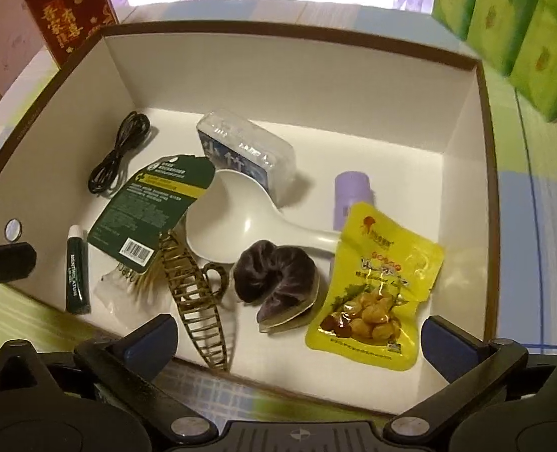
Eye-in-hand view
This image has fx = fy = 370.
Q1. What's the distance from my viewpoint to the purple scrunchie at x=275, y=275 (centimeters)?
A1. 26.3 centimeters

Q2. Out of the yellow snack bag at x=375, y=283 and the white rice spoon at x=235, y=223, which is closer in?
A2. the yellow snack bag

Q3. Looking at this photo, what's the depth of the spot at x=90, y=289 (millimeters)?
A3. 299 millimeters

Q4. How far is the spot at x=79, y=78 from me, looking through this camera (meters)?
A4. 0.298 meters

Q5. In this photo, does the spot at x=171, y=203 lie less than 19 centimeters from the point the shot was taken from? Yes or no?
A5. no

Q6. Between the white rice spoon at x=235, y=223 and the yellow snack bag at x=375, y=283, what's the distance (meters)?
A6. 0.122 meters

